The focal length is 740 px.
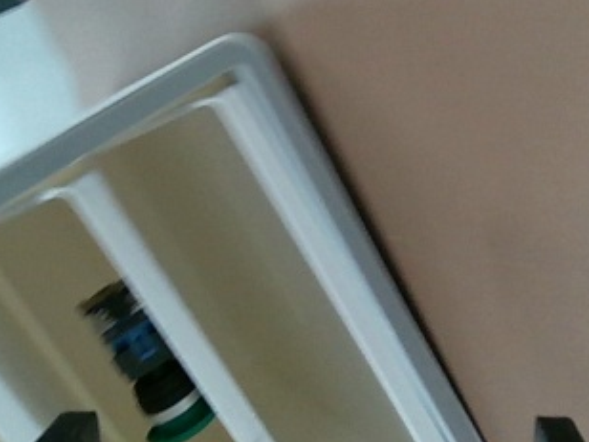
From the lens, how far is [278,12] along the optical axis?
28.6 cm

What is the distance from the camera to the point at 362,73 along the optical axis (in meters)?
0.258

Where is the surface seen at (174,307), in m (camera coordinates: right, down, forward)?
(-0.046, 0.033, 0.299)

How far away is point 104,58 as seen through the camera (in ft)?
1.802

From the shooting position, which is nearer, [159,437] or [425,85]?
[425,85]

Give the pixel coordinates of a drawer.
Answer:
[320,360]

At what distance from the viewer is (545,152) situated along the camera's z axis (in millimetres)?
199

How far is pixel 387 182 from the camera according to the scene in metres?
0.290

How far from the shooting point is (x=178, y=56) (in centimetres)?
41.1

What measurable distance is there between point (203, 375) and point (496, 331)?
118mm

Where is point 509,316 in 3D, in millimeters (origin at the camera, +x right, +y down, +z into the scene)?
(79, 35, 268)

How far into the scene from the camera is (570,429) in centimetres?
14.0

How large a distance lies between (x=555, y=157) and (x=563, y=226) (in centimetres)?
2.5

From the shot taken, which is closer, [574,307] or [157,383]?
[574,307]

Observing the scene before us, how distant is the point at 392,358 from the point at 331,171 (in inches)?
3.54

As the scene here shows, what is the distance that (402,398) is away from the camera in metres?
0.342

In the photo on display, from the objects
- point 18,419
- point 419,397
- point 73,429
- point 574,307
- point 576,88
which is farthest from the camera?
point 419,397

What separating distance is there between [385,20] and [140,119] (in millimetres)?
105
